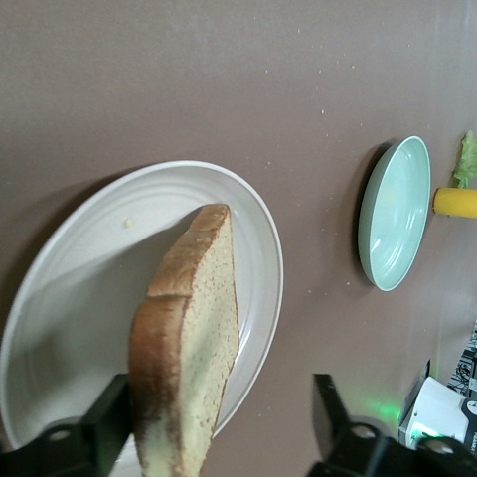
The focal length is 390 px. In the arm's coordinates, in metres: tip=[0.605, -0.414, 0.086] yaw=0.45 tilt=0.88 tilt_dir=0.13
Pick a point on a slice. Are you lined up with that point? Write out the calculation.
Slice: at (191, 339)
Going straight down, the gripper lands at: (202, 375)
Gap right in the image ≈ -0.009 m
Gap up in the image ≈ 0.027 m
Image right, in the arm's axes = (cos(yaw), sin(yaw)) = (cos(0.45), sin(0.45)) = (0.900, 0.435)
Image up, in the arm's axes = (-sin(yaw), cos(yaw)) = (-0.435, 0.900)
Move = gap right × image right + gap up × image up = -0.009 × (0.900, 0.435) + 0.027 × (-0.435, 0.900) = (-0.020, 0.020) m
New position = tip + move = (0.605, -0.414) + (-0.020, 0.020) = (0.585, -0.394) m
Distance to move = √((-0.020)² + 0.020²) = 0.028 m
Lined up (within 0.02 m)? 0.028 ≥ 0.02, so no
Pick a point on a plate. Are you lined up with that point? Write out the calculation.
Plate: at (97, 288)
Going straight down, the gripper lands at: (202, 375)
Gap right in the image ≈ -0.005 m
Gap up in the image ≈ 0.022 m
Image right, in the arm's axes = (cos(yaw), sin(yaw)) = (cos(0.45), sin(0.45)) = (0.900, 0.435)
Image up, in the arm's axes = (-sin(yaw), cos(yaw)) = (-0.435, 0.900)
Move = gap right × image right + gap up × image up = -0.005 × (0.900, 0.435) + 0.022 × (-0.435, 0.900) = (-0.014, 0.018) m
New position = tip + move = (0.605, -0.414) + (-0.014, 0.018) = (0.591, -0.396) m
Distance to move = √((-0.014)² + 0.018²) = 0.023 m
Lined up (within 0.02 m)? 0.023 ≥ 0.02, so no
